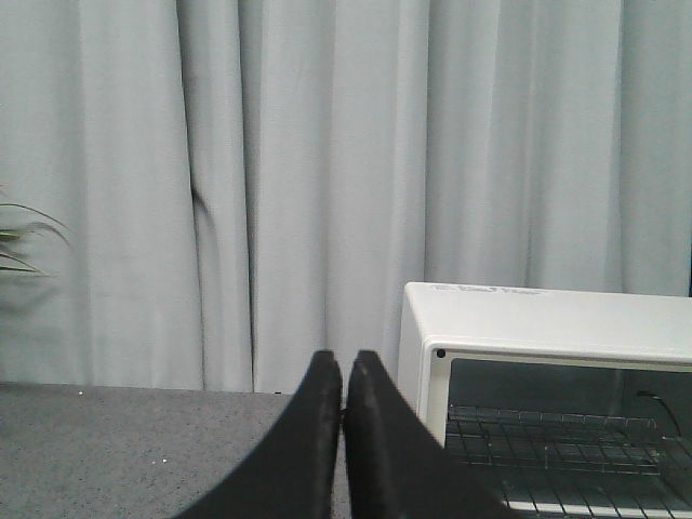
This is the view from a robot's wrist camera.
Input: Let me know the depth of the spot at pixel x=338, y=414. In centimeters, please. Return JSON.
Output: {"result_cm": 8.7}
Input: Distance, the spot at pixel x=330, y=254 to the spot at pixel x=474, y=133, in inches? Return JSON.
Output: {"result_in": 10.3}
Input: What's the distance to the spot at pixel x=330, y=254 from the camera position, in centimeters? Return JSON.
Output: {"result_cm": 76.9}
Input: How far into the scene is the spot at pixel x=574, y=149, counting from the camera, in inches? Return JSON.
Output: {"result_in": 28.1}
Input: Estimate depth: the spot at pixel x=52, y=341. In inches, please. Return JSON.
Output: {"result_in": 31.0}
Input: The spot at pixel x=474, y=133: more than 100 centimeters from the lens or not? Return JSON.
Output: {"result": false}
